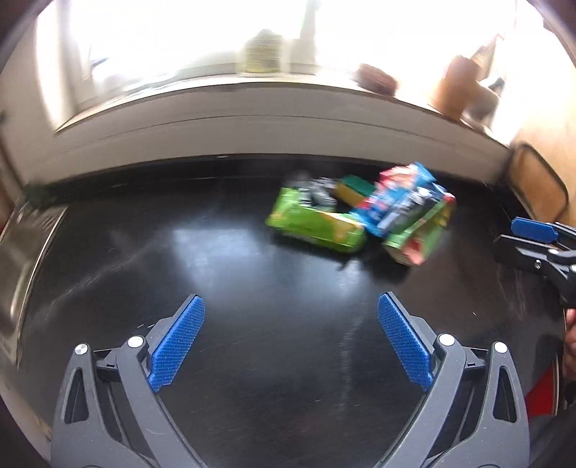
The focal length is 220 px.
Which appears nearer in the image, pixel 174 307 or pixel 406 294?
pixel 174 307

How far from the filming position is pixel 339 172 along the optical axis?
394 millimetres

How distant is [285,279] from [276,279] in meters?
0.011

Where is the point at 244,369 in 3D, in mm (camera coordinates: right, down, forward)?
(-45, 139, 192)

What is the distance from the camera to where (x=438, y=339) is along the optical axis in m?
0.064

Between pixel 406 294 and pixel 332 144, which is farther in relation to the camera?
pixel 332 144

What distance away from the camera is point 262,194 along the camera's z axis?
0.359 meters

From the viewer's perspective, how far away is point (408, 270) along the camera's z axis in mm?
280

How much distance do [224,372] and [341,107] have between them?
15.67 inches

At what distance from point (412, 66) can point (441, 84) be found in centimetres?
7.1

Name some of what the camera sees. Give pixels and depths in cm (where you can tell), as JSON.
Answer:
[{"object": "black countertop", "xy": [216, 274], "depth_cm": 26.2}, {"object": "green snack bag", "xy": [317, 223], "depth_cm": 28.2}, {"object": "wooden board", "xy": [536, 187]}]

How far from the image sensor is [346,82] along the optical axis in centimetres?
30.3

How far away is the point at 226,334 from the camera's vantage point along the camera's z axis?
0.215 meters

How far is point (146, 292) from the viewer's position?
234 millimetres

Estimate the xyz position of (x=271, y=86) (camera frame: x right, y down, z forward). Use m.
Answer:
(-0.025, -0.221, 0.281)

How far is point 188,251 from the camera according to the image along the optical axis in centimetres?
28.0

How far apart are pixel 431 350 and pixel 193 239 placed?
11.83 inches

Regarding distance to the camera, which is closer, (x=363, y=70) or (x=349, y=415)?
(x=349, y=415)
